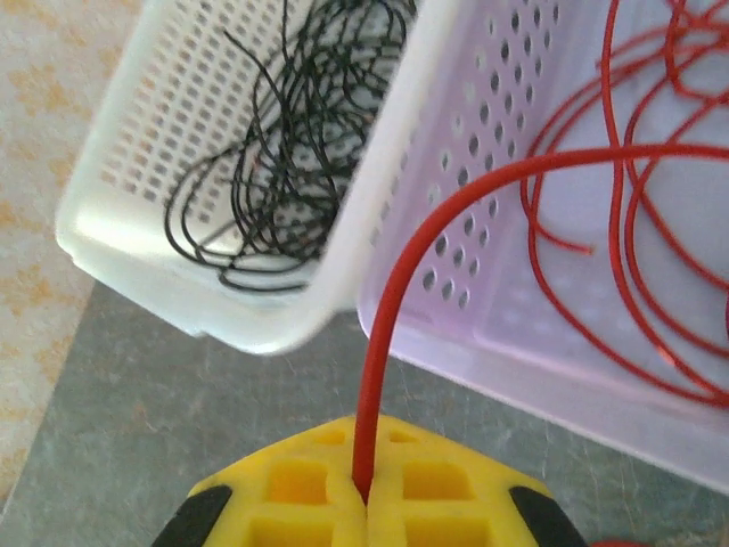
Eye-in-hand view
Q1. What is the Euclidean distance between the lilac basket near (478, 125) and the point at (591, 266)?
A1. 3.0 inches.

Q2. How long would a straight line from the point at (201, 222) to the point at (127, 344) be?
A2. 6.0 inches.

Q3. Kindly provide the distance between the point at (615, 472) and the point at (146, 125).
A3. 13.4 inches.

